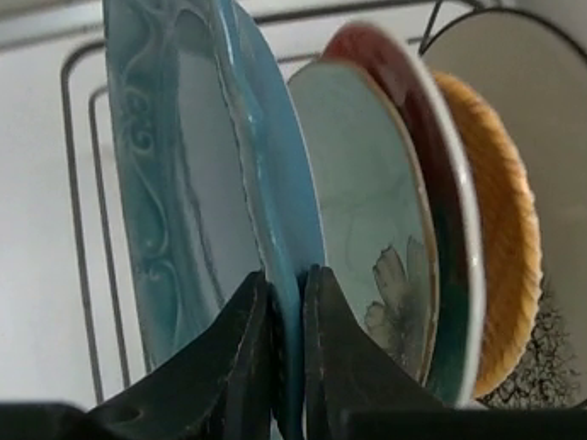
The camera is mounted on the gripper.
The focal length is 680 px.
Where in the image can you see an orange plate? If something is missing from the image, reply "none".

499,228

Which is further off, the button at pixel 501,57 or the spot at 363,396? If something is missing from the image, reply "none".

none

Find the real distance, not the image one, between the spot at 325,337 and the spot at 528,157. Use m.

0.238 m

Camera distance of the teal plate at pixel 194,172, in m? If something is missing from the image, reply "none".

0.193 m

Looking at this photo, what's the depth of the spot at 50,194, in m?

0.461 m

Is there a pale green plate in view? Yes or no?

Yes

